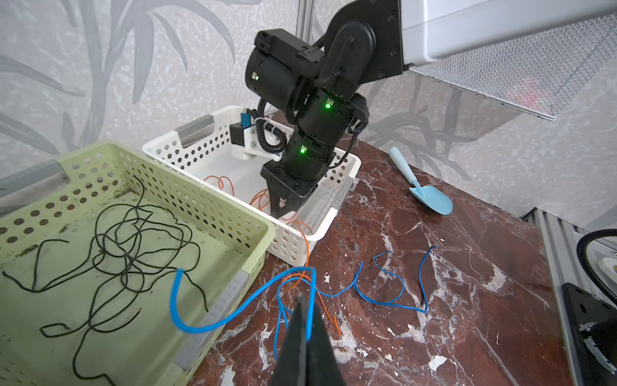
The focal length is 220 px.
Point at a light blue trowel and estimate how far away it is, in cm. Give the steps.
Pixel: (431, 197)
Opposite edges: (391, 158), (448, 213)
Span in pixels = sqrt((448 - 391)^2 + (213 - 158)^2) = 79 px
Real span ≈ 18.1 cm
Distance = focal length * real span / span in pixels = 220 * 18.1 / 79 = 50.4 cm
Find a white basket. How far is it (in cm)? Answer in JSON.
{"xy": [202, 160], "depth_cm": 42.6}
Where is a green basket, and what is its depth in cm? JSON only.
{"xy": [148, 354], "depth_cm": 22.1}
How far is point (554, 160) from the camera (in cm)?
47.2
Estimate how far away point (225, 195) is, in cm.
27.9
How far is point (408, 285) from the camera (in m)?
0.328
